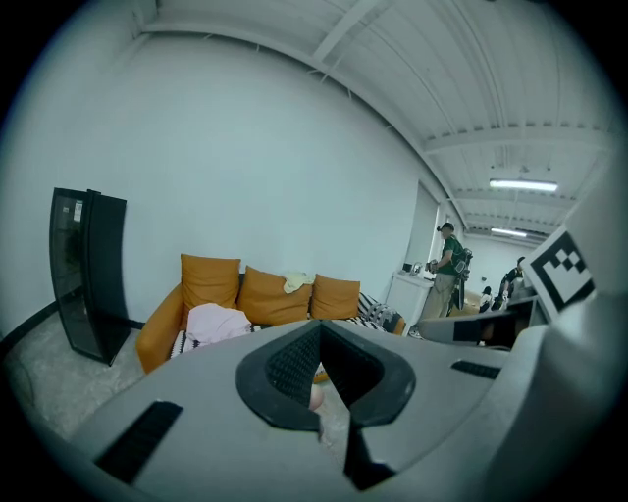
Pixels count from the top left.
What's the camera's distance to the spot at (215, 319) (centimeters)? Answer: Roughly 66.3 centimeters.
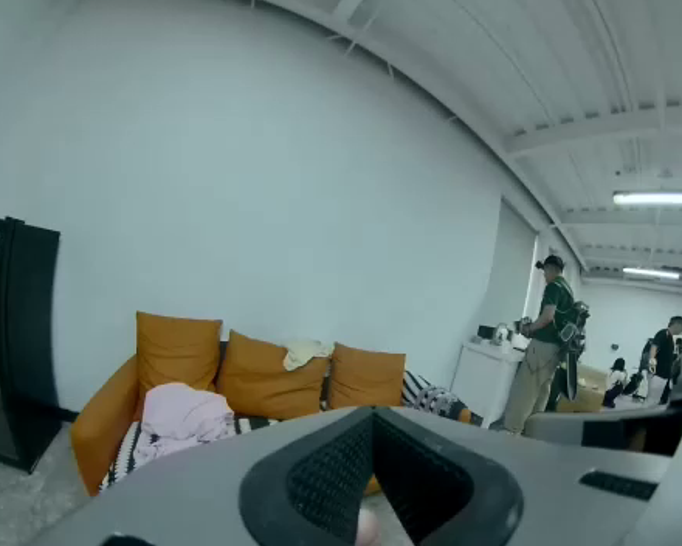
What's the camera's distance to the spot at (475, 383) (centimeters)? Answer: Roughly 175.8 centimeters.
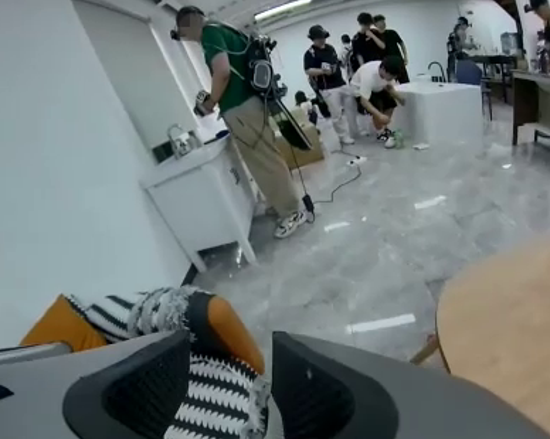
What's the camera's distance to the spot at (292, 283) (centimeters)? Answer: Roughly 120.9 centimeters.
